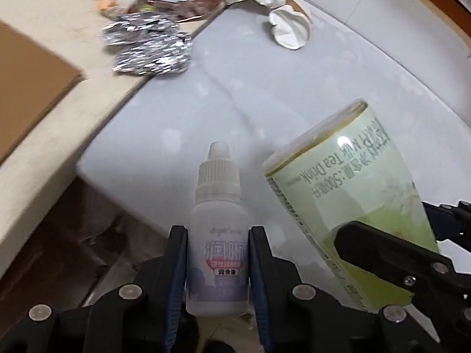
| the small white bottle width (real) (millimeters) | 23 |
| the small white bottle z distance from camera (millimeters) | 107 |
